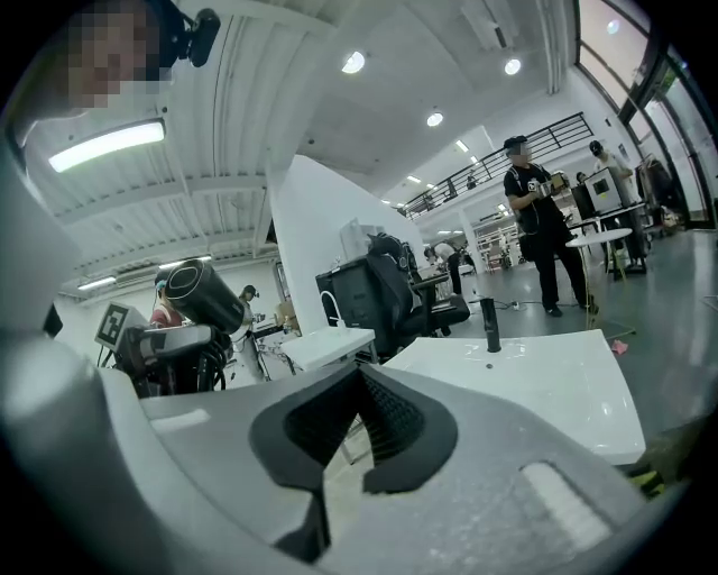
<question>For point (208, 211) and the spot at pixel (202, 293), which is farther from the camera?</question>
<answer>Point (208, 211)</answer>
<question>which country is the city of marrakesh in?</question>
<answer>morocco</answer>
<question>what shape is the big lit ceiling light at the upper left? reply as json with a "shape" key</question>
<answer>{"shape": "long rectangle"}</answer>
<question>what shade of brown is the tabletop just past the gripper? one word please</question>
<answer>white</answer>
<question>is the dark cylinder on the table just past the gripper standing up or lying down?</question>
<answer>it's standing upright.</answer>
